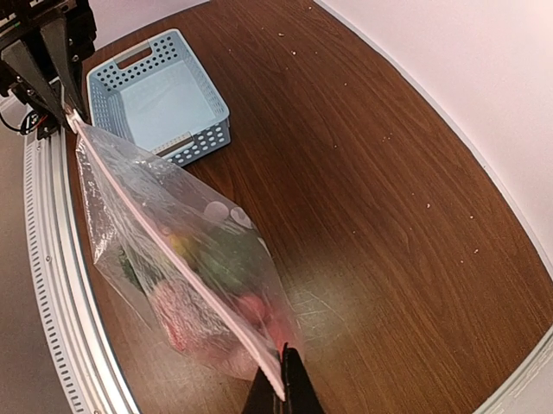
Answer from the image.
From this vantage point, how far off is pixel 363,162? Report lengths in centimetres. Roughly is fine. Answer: 46 centimetres
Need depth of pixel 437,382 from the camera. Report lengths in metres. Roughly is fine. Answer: 0.33 metres
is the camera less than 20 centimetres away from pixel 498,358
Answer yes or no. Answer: no
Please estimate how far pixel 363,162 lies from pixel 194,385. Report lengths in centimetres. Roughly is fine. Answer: 42 centimetres
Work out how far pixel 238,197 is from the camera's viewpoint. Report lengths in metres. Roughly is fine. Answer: 0.44 metres
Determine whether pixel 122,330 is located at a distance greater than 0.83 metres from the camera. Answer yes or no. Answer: no
